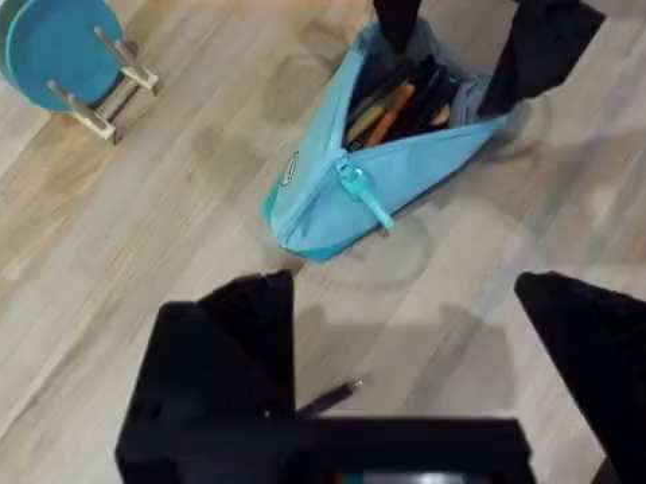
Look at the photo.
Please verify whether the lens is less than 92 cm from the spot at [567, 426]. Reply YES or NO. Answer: YES
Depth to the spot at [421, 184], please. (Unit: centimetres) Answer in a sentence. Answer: Its depth is about 41.9 cm.
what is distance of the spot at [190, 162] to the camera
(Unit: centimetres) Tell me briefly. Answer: 48.4 cm.
